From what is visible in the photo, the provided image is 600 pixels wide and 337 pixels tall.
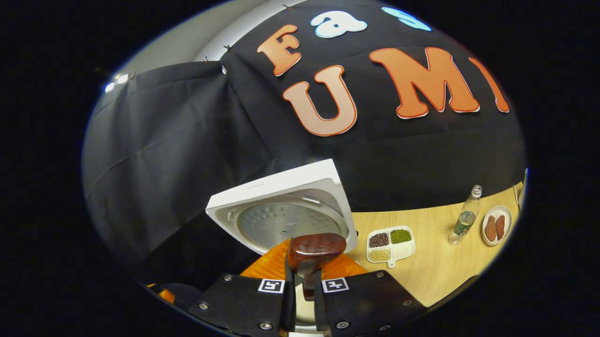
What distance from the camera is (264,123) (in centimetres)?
82.4

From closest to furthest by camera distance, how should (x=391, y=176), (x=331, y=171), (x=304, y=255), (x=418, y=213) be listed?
(x=304, y=255) → (x=331, y=171) → (x=418, y=213) → (x=391, y=176)

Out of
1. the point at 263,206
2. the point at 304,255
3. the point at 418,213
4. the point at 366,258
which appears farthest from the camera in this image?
the point at 418,213

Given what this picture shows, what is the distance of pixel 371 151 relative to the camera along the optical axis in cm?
56.6

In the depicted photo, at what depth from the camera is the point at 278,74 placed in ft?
1.86

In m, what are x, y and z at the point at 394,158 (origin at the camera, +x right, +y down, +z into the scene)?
(0.371, -0.061, 0.518)

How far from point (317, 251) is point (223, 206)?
16.7cm

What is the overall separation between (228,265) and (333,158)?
2.708 ft

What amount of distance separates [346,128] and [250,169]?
655 mm

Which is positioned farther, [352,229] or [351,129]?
[351,129]

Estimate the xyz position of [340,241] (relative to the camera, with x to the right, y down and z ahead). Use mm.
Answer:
(25, 50, 84)

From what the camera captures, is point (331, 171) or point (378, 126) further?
point (378, 126)

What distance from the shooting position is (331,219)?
0.21 m

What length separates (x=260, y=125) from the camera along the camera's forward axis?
850mm

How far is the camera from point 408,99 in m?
0.36

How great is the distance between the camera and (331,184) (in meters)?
0.16

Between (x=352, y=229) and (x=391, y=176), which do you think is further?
(x=391, y=176)

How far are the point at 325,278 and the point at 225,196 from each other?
193 millimetres

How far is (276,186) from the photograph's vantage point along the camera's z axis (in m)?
0.18

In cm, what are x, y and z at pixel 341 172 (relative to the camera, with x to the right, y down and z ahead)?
(19.8, 0.4, 71.7)

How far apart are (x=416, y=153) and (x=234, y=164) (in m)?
0.92

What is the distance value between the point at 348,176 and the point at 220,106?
90.0 centimetres

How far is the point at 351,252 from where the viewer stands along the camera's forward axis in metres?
0.44
